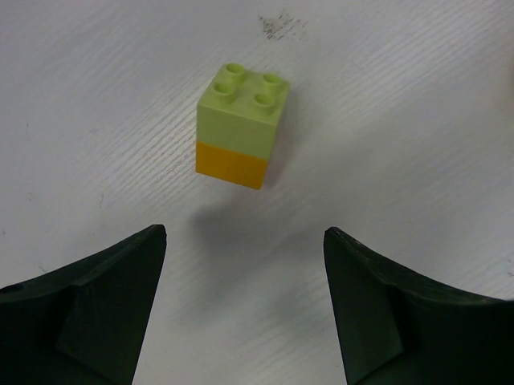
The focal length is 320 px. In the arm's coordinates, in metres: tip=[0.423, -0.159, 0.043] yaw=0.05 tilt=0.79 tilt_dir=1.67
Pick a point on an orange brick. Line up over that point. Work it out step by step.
Orange brick: at (230, 166)
Where the gripper would land: (246, 224)
Error right in the image ~ -0.004 m
Error up in the image ~ 0.031 m
Image right, in the arm's axes = (cos(yaw), sin(yaw)) = (cos(0.05), sin(0.05)) = (0.999, 0.050)
Image up, in the arm's axes = (-sin(yaw), cos(yaw)) = (-0.050, 0.999)
Move = error right * image right + error up * image up = -0.004 * (0.999, 0.050) + 0.031 * (-0.050, 0.999) = (-0.006, 0.031) m
Goal = tip + move = (0.423, -0.159) + (-0.006, 0.031) = (0.417, -0.128) m
Length of the move = sqrt((-0.006)**2 + 0.031**2) = 0.032 m
Already lined up (within 0.02 m)? 0.032 >= 0.02, so no
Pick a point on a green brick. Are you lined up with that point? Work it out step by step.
Green brick: at (239, 108)
Where the gripper would land: (246, 224)
Error right in the image ~ 0.002 m
Error up in the image ~ 0.053 m
Image right, in the arm's axes = (cos(yaw), sin(yaw)) = (cos(0.05), sin(0.05)) = (0.999, 0.050)
Image up, in the arm's axes = (-sin(yaw), cos(yaw)) = (-0.050, 0.999)
Move = error right * image right + error up * image up = 0.002 * (0.999, 0.050) + 0.053 * (-0.050, 0.999) = (-0.001, 0.053) m
Goal = tip + move = (0.423, -0.159) + (-0.001, 0.053) = (0.422, -0.106) m
Length of the move = sqrt((-0.001)**2 + 0.053**2) = 0.053 m
Lined up (within 0.02 m)? 0.053 >= 0.02, so no
